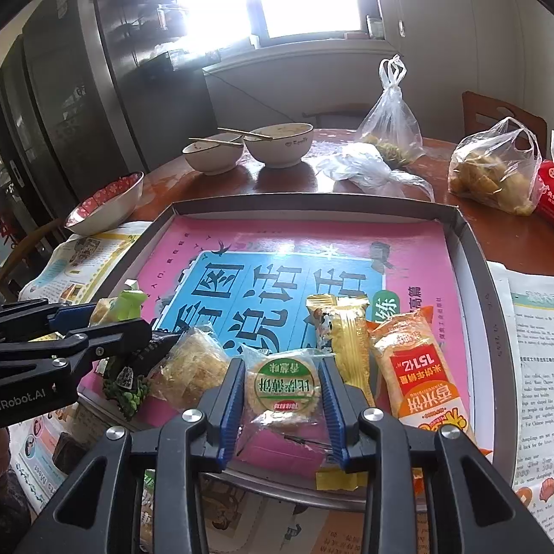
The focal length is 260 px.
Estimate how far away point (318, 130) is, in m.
0.54
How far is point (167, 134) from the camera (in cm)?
80.9
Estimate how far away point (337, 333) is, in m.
0.14
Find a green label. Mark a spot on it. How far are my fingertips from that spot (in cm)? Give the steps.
Where the fingertips would meet: pixel (287, 370), depth ~ 12.9 cm
Green label: pixel (284, 383), depth ~ 10.2 cm
Forward = object depth - fingertip depth = 10.2 - 12.9 = -2.7 cm
Right of the fingertips ~ -0.1 cm
Down from the fingertips ~ -0.2 cm
Distance = sqrt(forward**2 + right**2 + down**2) = sqrt((-2.7)**2 + (-0.1)**2 + (-0.2)**2) = 2.7 cm
